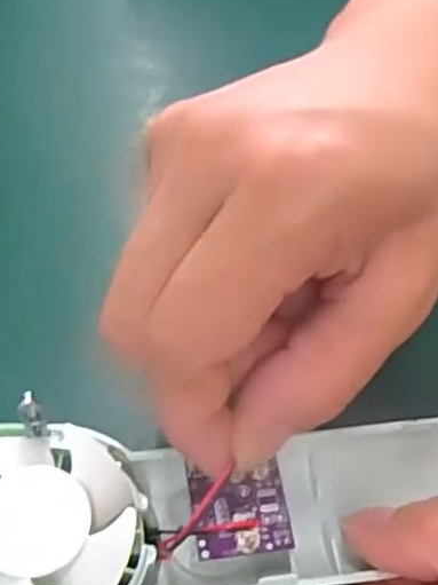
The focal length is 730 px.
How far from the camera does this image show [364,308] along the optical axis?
0.176 meters

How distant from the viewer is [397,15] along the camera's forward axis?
0.206m

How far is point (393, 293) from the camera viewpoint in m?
0.175

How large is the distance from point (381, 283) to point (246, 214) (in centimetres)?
4.4

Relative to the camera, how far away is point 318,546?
19.6cm

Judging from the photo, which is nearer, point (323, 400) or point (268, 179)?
point (268, 179)

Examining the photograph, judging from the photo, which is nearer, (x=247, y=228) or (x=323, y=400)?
(x=247, y=228)

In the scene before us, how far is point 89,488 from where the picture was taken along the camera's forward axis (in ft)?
0.571

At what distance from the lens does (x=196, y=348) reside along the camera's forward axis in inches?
6.21

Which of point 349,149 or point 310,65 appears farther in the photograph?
point 310,65

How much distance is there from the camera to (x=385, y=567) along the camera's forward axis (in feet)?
0.584

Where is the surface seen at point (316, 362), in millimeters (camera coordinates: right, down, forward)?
(23, 17, 173)

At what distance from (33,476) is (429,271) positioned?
0.349 feet

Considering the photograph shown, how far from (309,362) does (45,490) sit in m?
0.070

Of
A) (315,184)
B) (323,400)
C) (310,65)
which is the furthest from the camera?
(310,65)

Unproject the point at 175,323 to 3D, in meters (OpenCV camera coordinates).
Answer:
(-0.009, 0.007, 0.159)

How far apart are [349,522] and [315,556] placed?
0.014 meters

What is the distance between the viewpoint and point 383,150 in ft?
0.515

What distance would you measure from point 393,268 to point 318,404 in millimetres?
37

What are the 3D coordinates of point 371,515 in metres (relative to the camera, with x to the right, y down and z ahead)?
(0.040, 0.059, 0.189)

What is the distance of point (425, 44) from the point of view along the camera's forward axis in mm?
193

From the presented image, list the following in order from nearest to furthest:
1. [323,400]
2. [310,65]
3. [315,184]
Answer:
[315,184]
[323,400]
[310,65]
